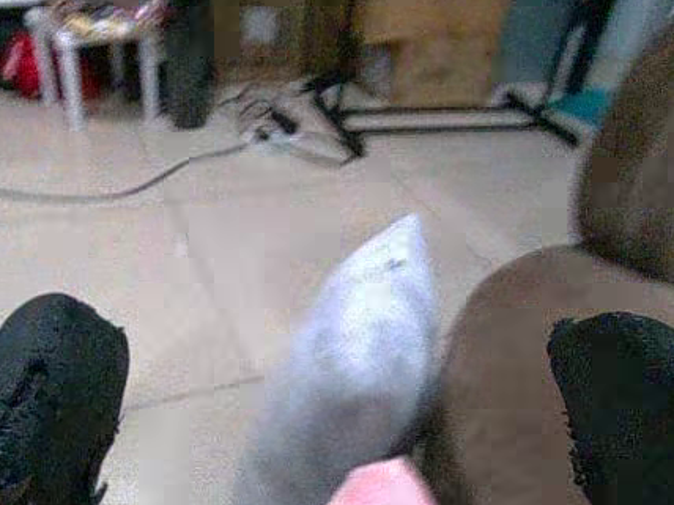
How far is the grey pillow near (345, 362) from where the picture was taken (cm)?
Measured from the camera, the grey pillow near (345, 362) is 48 cm away.
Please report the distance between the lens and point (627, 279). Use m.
Along the camera's viewing axis, point (627, 279) is 0.61 m out.
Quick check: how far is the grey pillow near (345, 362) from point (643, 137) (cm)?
The distance separating the grey pillow near (345, 362) and point (643, 137) is roughly 34 cm.
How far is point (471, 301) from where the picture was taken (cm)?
The camera sees point (471, 301) at a depth of 61 cm.
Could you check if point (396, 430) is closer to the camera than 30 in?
Yes.
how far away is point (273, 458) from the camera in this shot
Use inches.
The depth of point (273, 458) is 22 in.
